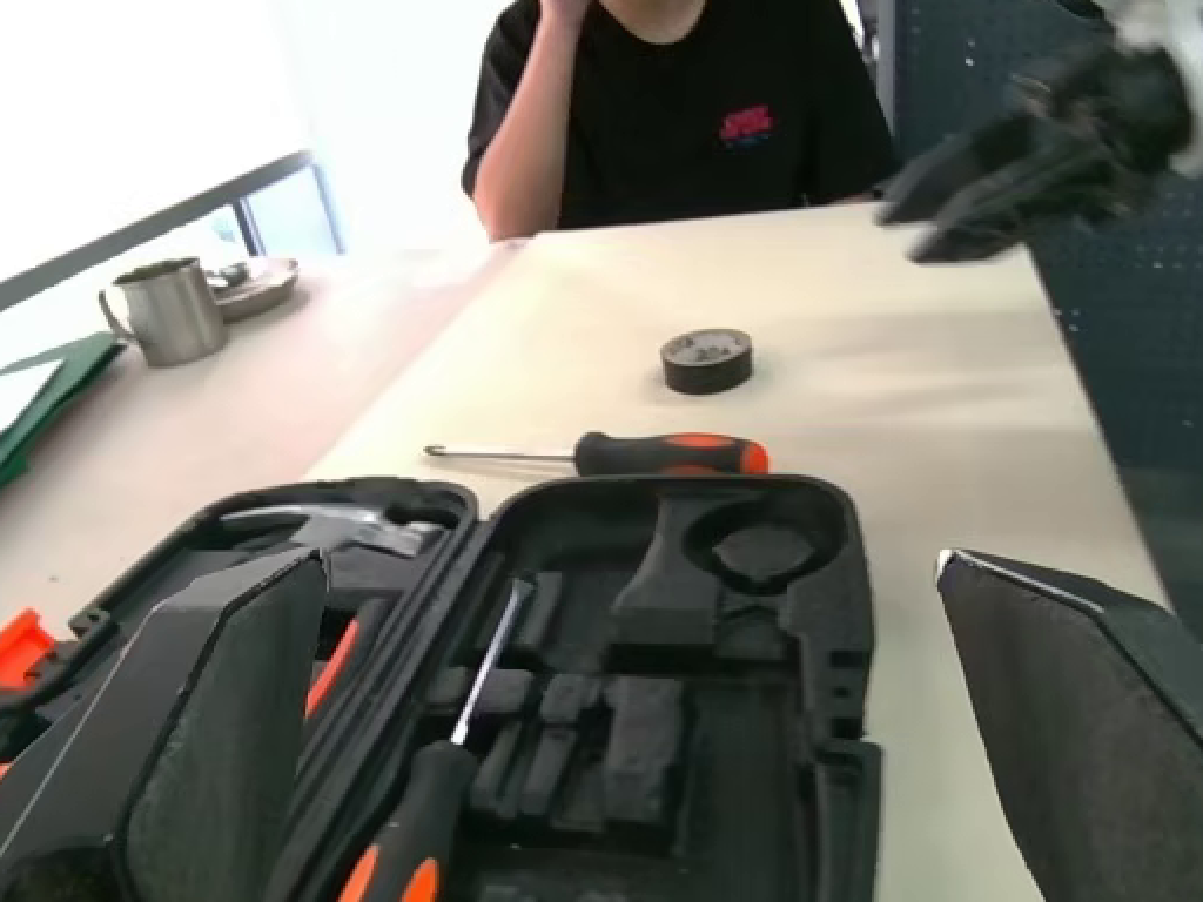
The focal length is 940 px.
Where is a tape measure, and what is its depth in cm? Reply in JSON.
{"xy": [710, 360], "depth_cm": 49.8}
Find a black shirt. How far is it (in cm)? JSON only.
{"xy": [753, 113], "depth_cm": 90.1}
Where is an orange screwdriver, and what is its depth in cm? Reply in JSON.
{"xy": [680, 454], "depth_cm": 39.9}
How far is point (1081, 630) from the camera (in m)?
0.07
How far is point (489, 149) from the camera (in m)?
0.93
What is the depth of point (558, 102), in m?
0.89
